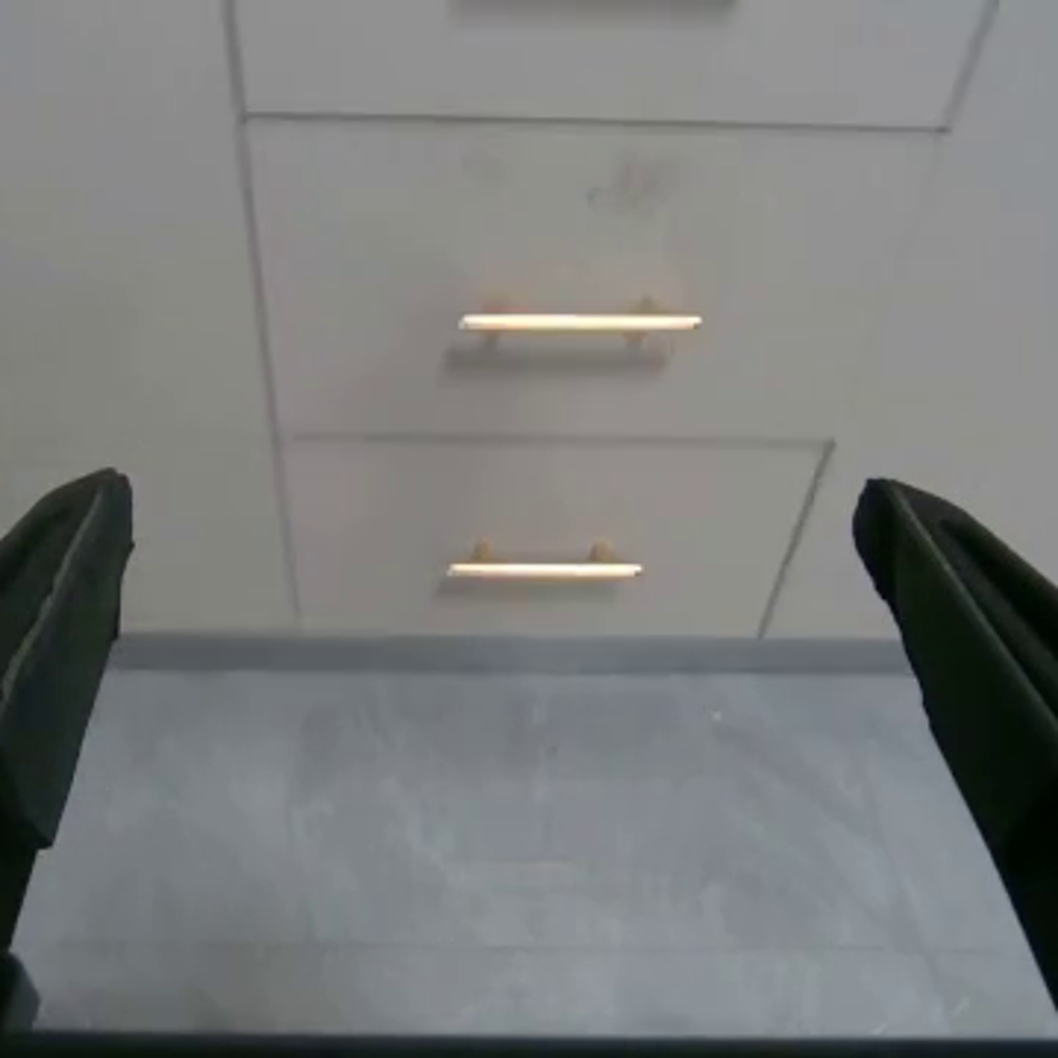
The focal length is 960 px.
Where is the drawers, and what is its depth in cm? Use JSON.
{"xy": [374, 280], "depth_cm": 64.4}
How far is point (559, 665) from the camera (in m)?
0.93
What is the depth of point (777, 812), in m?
0.81
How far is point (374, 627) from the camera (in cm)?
89.6
